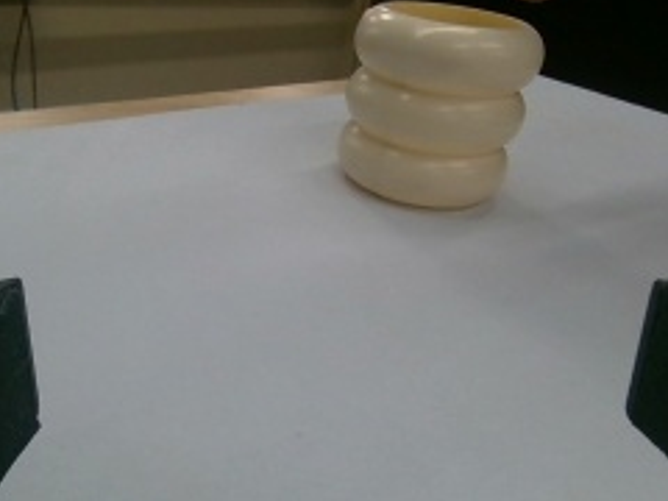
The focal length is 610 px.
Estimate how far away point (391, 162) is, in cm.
34.3
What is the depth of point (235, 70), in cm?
169.4
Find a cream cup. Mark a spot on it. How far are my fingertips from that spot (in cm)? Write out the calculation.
Where the fingertips would meet: at (321, 300), depth ≈ 11.2 cm
Cream cup: at (446, 48), depth ≈ 30.5 cm
Ahead = object depth - fingertip depth = 30.5 - 11.2 = 19.3 cm
Right of the fingertips ≈ 8.1 cm
Down from the fingertips ≈ -12.4 cm
Straight-line distance = sqrt(ahead^2 + right^2 + down^2) = sqrt(19.3^2 + 8.1^2 + (-12.4)^2) = 24.3 cm
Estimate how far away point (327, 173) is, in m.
0.388
